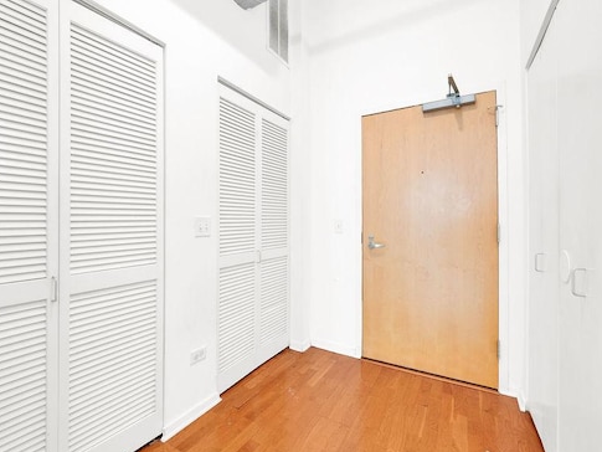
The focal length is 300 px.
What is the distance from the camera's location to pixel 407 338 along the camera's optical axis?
251 centimetres

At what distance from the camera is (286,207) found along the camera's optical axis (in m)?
2.78

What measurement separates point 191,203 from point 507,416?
2.32 metres

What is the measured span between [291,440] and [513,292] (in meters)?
1.74

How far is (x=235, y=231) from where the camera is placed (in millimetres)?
2165

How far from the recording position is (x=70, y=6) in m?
1.22

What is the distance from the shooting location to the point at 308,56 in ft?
9.67

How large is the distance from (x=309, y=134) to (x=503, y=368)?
239 cm

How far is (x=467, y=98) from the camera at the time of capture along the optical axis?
89.1 inches

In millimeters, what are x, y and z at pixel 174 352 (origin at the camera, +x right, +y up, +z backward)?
(-728, -718, -1684)

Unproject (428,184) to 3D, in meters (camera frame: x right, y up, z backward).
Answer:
(0.98, 0.32, -2.43)

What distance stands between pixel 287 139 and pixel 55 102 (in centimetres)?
186

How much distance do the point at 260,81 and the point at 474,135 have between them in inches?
65.0

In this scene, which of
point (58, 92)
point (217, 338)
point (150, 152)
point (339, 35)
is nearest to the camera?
point (58, 92)

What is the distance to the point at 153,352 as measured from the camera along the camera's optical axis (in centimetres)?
158

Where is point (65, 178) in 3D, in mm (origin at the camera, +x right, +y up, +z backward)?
(-990, 200, -1200)

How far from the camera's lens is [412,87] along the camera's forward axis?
2505mm

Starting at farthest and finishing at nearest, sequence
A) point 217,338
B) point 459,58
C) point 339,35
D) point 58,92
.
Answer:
point 339,35 > point 459,58 > point 217,338 > point 58,92

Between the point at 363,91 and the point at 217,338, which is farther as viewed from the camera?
the point at 363,91

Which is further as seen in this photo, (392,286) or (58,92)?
(392,286)

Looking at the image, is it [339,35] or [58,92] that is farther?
[339,35]

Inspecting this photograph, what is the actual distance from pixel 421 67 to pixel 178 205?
7.06 feet

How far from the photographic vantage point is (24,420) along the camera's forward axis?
1084mm
